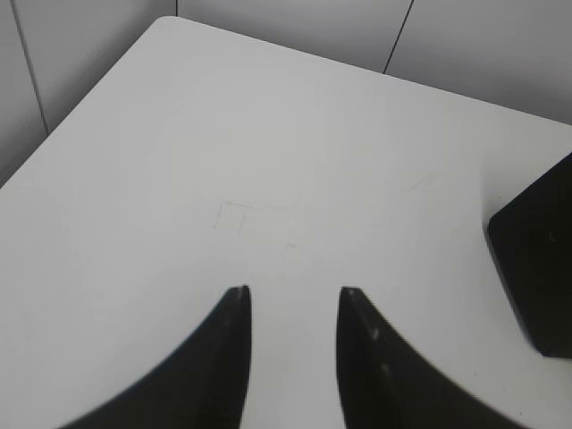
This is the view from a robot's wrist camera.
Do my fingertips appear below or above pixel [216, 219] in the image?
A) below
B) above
A) below
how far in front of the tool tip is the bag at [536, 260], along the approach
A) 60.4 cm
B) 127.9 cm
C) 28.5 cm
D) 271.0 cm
C) 28.5 cm
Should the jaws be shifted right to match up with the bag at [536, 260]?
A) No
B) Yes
B) Yes
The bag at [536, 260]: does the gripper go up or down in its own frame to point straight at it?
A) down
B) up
A) down
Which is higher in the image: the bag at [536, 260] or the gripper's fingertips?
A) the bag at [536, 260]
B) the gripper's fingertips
A) the bag at [536, 260]
